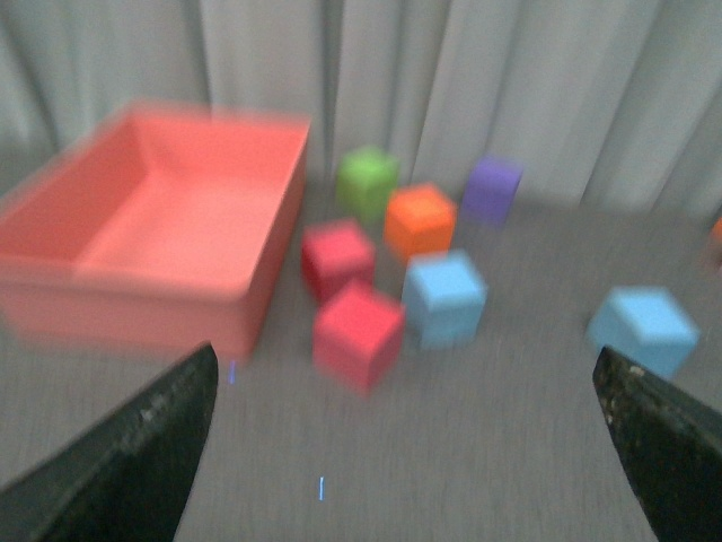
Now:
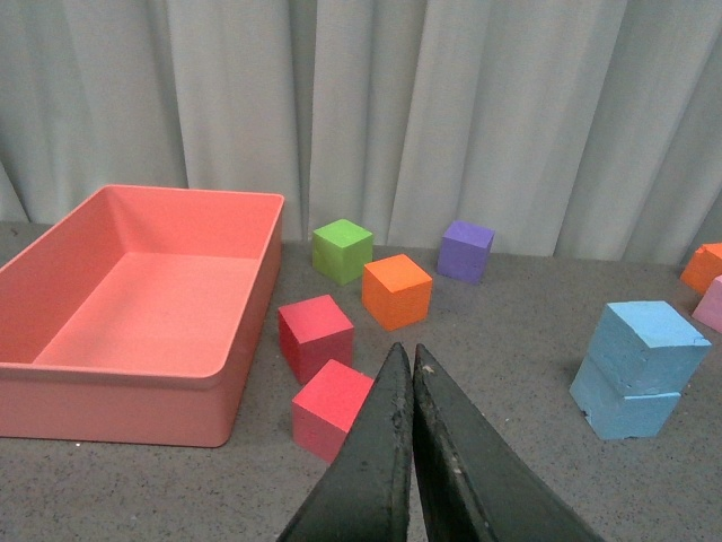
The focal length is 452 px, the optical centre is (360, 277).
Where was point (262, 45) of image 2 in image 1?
out of view
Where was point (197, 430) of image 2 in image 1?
[223, 346]
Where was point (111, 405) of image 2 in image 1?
[141, 317]
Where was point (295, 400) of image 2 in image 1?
[316, 322]
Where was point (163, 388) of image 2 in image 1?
[190, 303]
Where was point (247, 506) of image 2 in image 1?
[269, 417]
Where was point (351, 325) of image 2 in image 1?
[373, 254]
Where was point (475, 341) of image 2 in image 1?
[495, 278]
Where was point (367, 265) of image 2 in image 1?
[391, 196]
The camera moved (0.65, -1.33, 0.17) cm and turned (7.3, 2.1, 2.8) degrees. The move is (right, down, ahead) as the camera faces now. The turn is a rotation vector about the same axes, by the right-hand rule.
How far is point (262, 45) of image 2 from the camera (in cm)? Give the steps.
In image 1: out of view, so can't triangulate
Depth ≈ 56.4 cm
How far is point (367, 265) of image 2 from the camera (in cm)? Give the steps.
In image 1: (391, 196)
Lens distortion: small
Corrected for the turn = (391, 196) rotated by (-7.3, -2.1, -2.8) degrees = (372, 254)
Parallax in y = 254 − 265 = -11 px
Pixels from centre = 254 − 277 = -23 px
Depth = (focal length × move down − pixels from centre × move ahead) ÷ parallax = (452 × (-1.33) − (-23) × 0.17) ÷ (-11) = (-601.16 − (-3.91)) ÷ (-11) = -597.25 ÷ (-11) = 54.3 cm
